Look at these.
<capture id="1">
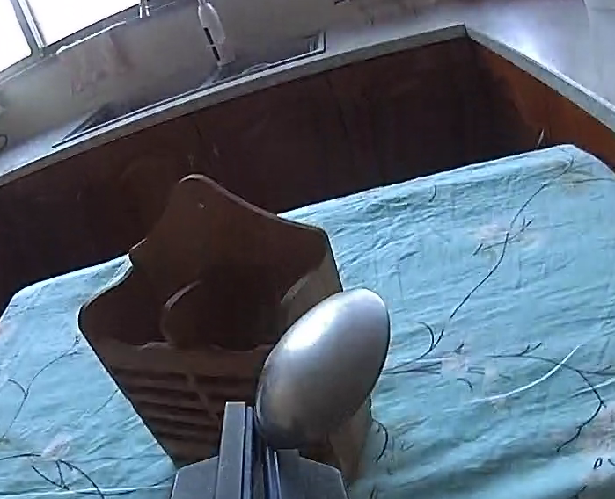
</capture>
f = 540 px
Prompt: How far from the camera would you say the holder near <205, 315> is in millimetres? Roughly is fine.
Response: 293 mm

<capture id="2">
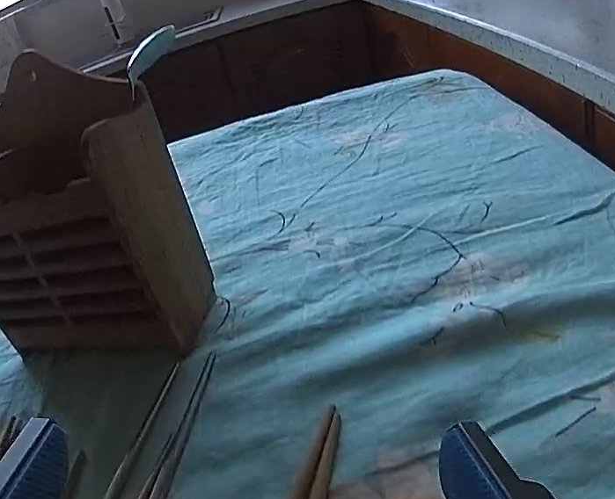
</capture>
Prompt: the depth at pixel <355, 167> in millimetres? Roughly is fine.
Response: 448 mm

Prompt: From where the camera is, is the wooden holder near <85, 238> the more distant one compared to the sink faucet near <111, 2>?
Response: no

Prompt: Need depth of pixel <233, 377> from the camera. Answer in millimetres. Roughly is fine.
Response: 274 mm

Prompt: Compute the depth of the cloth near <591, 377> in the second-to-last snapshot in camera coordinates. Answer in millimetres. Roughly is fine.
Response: 316 mm

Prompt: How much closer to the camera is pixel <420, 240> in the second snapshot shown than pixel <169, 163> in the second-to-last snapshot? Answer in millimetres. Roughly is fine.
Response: 1031 mm

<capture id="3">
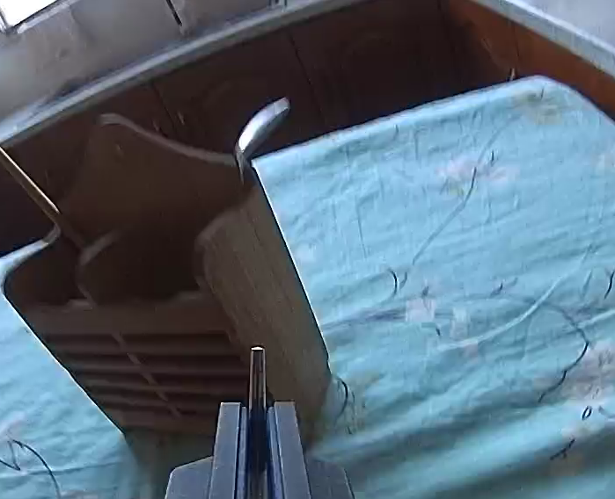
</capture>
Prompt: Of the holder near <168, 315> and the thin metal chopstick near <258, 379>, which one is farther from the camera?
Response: the holder

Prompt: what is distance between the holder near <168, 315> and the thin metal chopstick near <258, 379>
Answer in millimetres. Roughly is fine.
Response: 116 mm

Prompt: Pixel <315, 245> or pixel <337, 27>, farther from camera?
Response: pixel <337, 27>

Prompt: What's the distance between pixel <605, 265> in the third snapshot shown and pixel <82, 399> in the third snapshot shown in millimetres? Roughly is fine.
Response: 385 mm

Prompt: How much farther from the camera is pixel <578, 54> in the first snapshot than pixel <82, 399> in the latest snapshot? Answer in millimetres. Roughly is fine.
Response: 359 mm

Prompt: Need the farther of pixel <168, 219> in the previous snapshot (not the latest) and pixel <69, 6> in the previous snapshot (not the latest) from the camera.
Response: pixel <69, 6> in the previous snapshot (not the latest)

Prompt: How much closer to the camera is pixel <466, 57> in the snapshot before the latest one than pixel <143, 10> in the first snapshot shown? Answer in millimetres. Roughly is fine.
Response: 806 mm

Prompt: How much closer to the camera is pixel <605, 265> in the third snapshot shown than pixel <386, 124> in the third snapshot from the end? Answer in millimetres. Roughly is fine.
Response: 979 mm

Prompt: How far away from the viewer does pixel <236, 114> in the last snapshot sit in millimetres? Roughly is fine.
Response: 1288 mm

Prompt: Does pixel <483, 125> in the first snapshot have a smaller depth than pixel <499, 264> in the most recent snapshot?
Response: no

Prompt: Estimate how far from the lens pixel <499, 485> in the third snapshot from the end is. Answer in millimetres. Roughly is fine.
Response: 275 mm

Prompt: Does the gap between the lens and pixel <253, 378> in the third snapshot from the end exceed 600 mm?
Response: no

